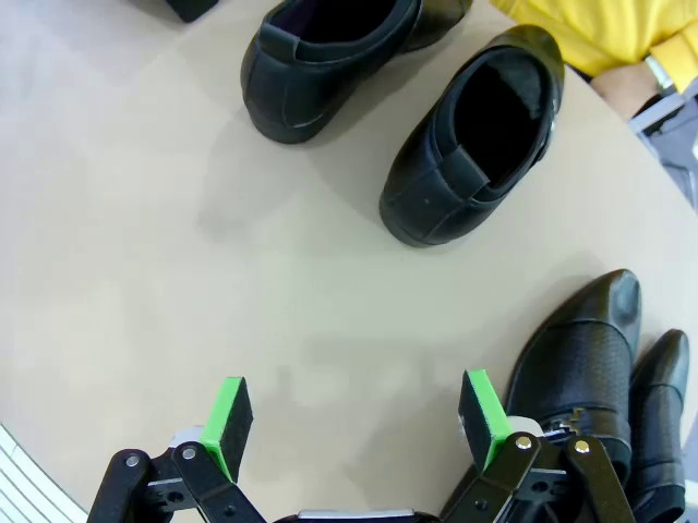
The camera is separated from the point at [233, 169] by 11 inches.
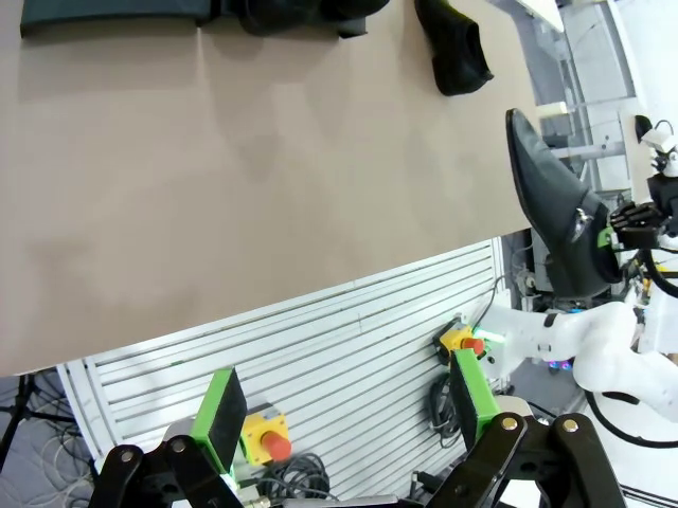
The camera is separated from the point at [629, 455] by 91 inches.
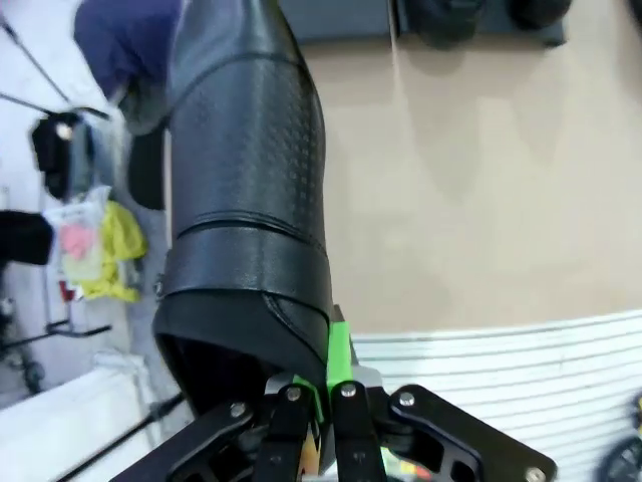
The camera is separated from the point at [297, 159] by 6 inches.
